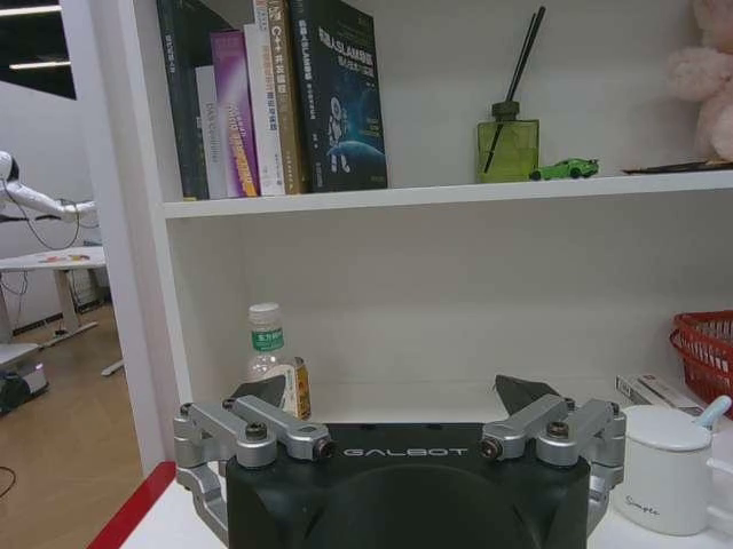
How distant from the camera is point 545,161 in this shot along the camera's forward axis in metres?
0.678

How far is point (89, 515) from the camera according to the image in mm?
1543

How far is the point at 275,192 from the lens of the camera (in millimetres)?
544

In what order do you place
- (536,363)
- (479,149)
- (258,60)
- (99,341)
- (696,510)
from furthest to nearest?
1. (99,341)
2. (536,363)
3. (479,149)
4. (258,60)
5. (696,510)

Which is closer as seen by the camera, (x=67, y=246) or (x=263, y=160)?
(x=263, y=160)

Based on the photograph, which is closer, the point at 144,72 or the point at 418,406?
the point at 144,72

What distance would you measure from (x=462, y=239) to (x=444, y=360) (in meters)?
0.204

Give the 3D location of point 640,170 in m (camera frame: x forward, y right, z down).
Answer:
(0.644, 0.390, -0.159)

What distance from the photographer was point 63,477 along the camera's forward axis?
176.6 centimetres

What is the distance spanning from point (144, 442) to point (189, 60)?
26.48 inches

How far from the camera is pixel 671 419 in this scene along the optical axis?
0.441 meters

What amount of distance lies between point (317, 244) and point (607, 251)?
0.455 m

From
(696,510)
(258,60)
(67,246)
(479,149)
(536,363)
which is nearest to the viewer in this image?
(696,510)

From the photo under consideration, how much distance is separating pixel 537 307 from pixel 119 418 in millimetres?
2197

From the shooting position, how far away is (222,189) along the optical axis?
0.567 m

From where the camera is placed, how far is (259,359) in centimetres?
55.7

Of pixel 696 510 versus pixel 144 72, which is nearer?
pixel 696 510

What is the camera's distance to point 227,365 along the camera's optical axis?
663 mm

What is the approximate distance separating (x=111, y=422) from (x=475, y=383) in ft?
6.816

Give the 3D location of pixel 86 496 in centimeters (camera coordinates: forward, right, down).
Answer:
(164.0, -103.2, 78.7)

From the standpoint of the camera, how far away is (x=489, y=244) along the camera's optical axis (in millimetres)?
712

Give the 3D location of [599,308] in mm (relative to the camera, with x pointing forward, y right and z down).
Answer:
(719, 368, 42)

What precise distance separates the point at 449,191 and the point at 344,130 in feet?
0.631
